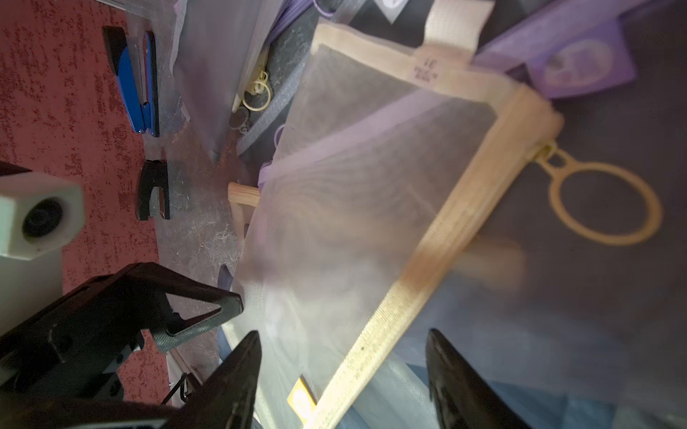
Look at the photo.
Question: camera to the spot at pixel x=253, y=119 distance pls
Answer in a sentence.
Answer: The distance between the lens and the spot at pixel x=253, y=119 is 0.211 metres.

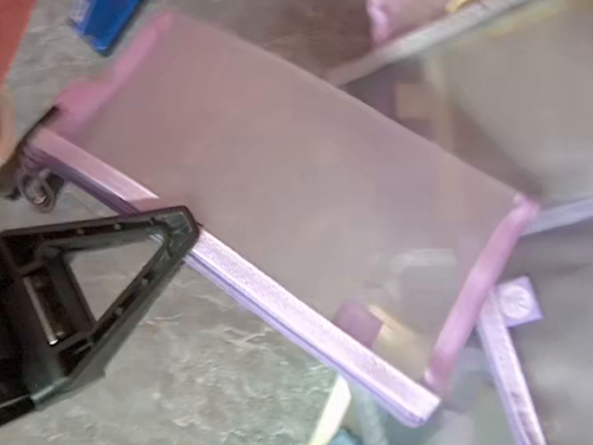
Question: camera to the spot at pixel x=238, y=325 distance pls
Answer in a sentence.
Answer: The distance between the lens and the spot at pixel x=238, y=325 is 0.410 metres.

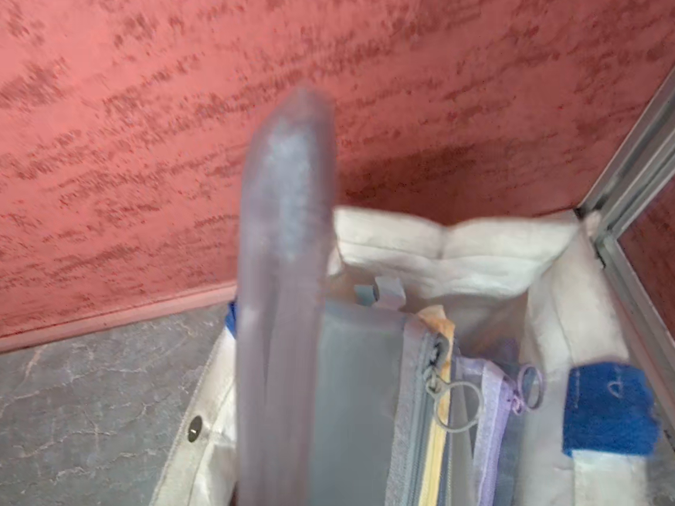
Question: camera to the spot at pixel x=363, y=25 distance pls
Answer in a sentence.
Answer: The distance between the lens and the spot at pixel x=363, y=25 is 0.257 metres.

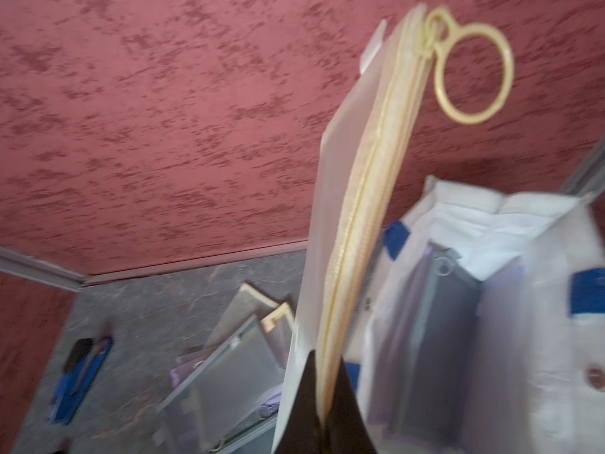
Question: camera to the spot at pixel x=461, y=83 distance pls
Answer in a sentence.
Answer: The distance between the lens and the spot at pixel x=461, y=83 is 0.276 metres.

